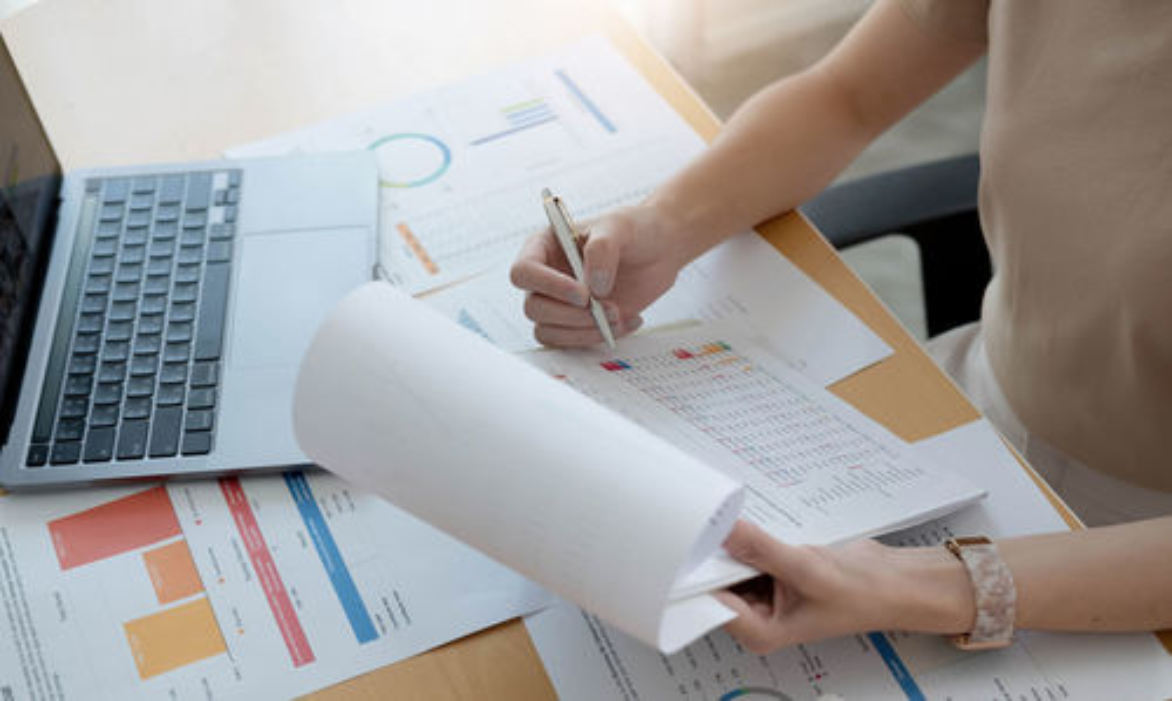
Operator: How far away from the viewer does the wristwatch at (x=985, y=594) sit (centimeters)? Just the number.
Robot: 84.5
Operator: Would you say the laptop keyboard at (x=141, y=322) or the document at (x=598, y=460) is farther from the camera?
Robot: laptop keyboard
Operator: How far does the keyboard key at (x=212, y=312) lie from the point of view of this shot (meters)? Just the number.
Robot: 0.993
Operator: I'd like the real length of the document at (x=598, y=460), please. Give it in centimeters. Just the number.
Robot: 30.0
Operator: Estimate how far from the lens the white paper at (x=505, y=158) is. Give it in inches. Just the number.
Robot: 43.7
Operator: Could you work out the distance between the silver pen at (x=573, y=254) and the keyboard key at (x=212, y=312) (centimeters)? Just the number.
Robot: 20.1
